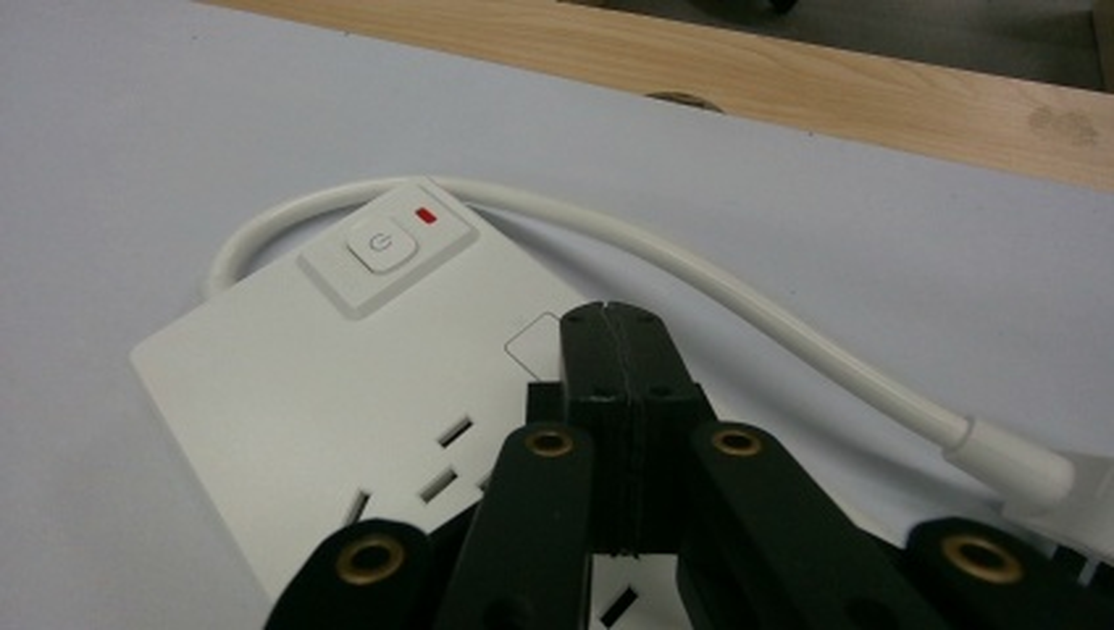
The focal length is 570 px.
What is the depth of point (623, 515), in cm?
7.9
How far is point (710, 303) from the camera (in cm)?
16.0
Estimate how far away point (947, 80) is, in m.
0.26
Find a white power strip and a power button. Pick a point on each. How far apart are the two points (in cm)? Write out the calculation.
White power strip: pixel (337, 379), depth ≈ 12.2 cm
Power button: pixel (382, 242), depth ≈ 14.1 cm
Gap across the image ≈ 3.2 cm
Depth gap = 14.1 − 12.2 = 1.9 cm
Distance = √(gap across the image² + depth gap²) = √(3.2² + 1.9²) = 3.7 cm
